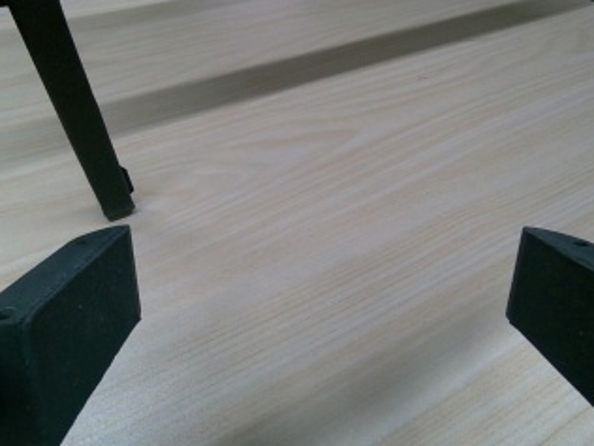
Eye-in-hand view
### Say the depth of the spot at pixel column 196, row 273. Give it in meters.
The depth is 0.145 meters.

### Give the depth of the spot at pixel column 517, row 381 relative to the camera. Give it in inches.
That's 4.7 inches.

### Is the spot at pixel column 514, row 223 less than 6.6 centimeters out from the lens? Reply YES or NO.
NO.

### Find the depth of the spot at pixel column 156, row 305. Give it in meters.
Roughly 0.136 meters from the viewpoint.

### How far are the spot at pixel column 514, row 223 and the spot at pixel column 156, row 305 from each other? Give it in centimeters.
~13.9 centimeters

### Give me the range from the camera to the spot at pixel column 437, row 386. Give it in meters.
Depth: 0.118 meters.

